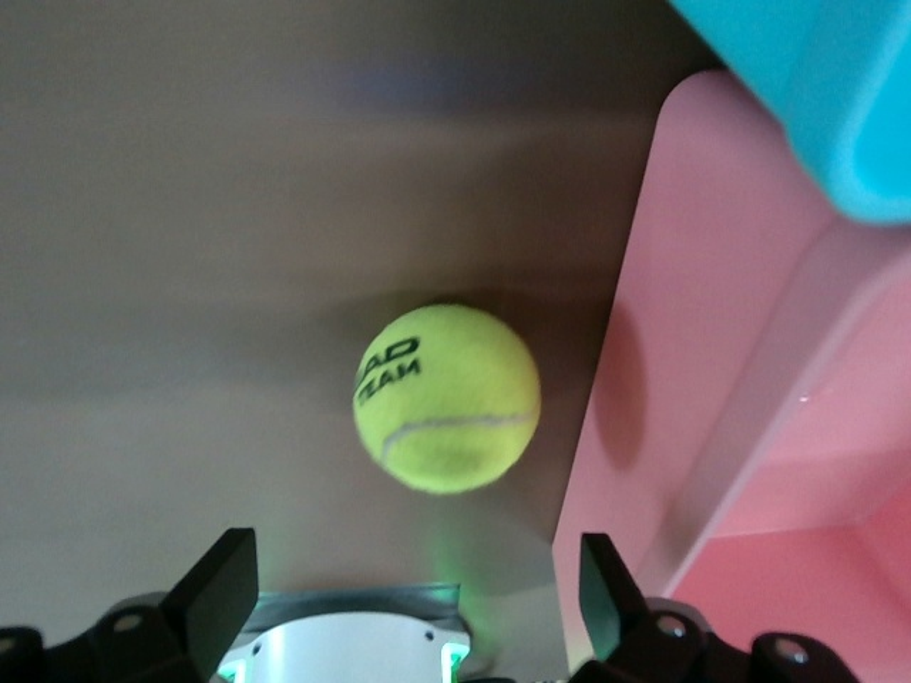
will need to grip the tennis ball @ (449, 397), how wide is it
In metres, please. Answer in JSON.
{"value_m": 0.063}
What's the distance to the blue bin @ (826, 86) from the camera position (metres)? Answer in JSON.
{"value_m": 0.066}
At what distance from the camera does the tennis ball @ (449, 397) appear (metres)? Answer in JSON.
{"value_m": 0.167}
